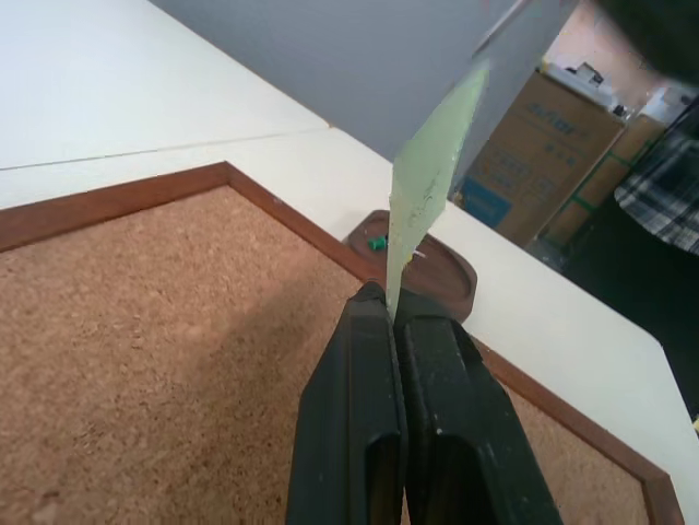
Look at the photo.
- Work out how far the spot at pixel (x=405, y=342) is from the camera's viewpoint.
- 6.9cm
- Do you have the green note in sight?
- yep
- how far away is the spot at pixel (x=552, y=419) from the spot at pixel (x=202, y=316)
- 17.3cm
- What's the range from the camera to the green pin?
- 27.1cm
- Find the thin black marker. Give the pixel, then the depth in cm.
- I'd need a view that shows the thin black marker, and this one doesn't.
- At which pixel can you see the small dark brown tray, and how far away, in cm?
- (x=448, y=278), 28.9cm
